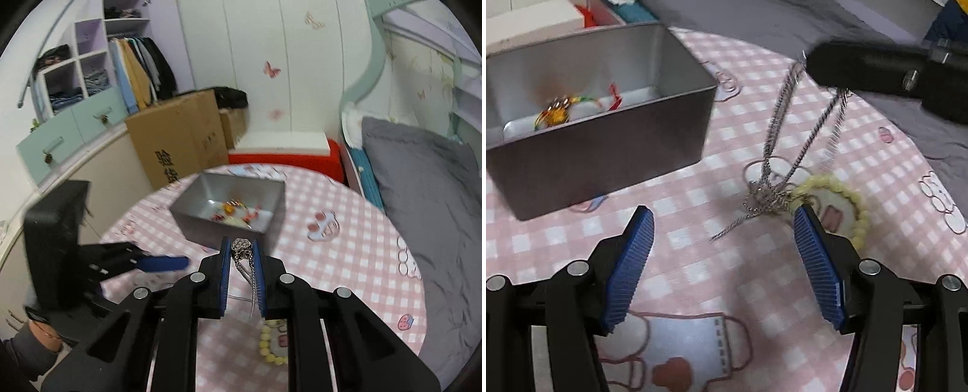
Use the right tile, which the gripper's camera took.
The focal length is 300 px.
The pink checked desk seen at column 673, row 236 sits 7.0 inches from the camera.
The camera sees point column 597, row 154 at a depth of 5.9 inches.
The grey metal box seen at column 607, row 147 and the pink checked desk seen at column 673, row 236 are 2.6 inches apart.
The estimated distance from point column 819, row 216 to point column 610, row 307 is 6.7 inches.
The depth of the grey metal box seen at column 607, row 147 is 5.9 inches.
